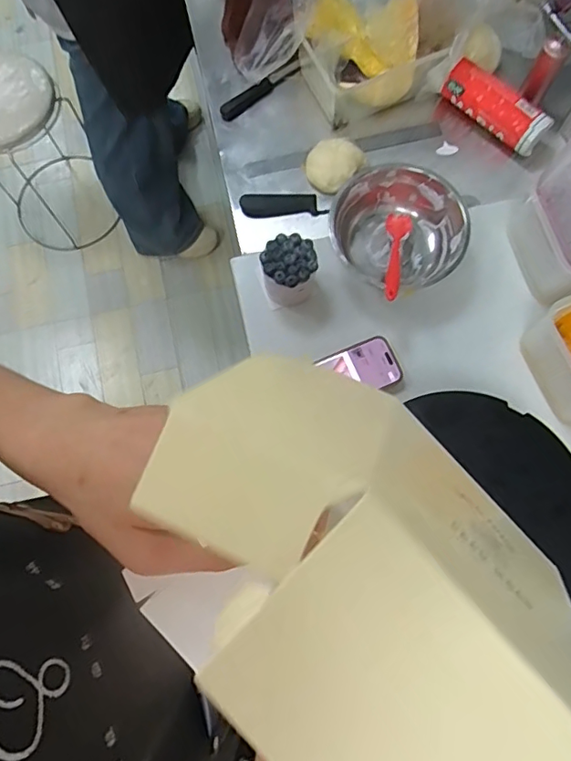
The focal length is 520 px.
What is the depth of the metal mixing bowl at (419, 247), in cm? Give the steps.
Edge pixels: (329, 226), (470, 226)
True size: about 20.2 cm
Size in pixels = 470 - 329 = 141 px
Distance from the camera = focal length * true size / size in pixels = 520 * 20.2 / 141 = 74.5 cm
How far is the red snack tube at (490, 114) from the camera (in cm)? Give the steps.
Edge pixels: (450, 71), (539, 141)
True size: about 17.8 cm
Size in pixels = sqrt((539 - 450)^2 + (141 - 71)^2) = 113 px
Distance from the camera = focal length * true size / size in pixels = 520 * 17.8 / 113 = 81.9 cm
